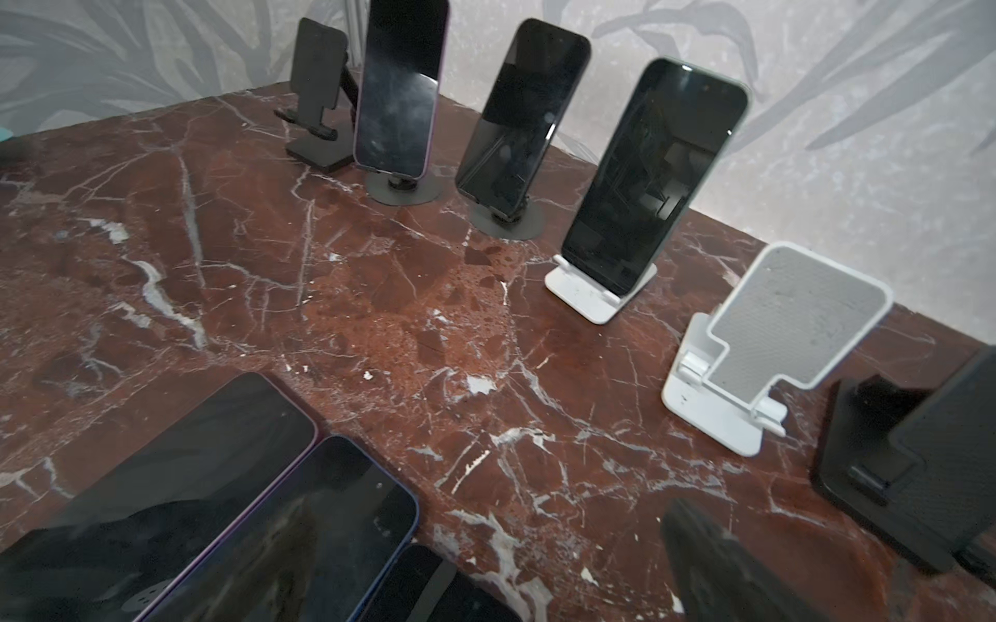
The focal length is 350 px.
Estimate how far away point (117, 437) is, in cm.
20.0
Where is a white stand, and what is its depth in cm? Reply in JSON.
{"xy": [576, 288], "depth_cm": 31.3}
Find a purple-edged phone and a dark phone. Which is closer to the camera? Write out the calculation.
Purple-edged phone: pixel (406, 29), depth ≈ 30.9 cm
Dark phone: pixel (686, 107), depth ≈ 22.7 cm
Comparison: 22.7 < 30.9
Closer to the camera: dark phone
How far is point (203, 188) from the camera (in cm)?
35.4
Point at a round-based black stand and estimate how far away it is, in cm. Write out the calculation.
Pixel: (392, 191)
Endpoints: (366, 188), (441, 189)
Size in the image = sqrt((441 - 366)^2 + (189 - 188)^2) = 75 px
True size ≈ 8.2 cm
Depth = focal length * true size / size in the image = 350 * 8.2 / 75 = 38.3 cm
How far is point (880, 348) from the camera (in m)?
0.326
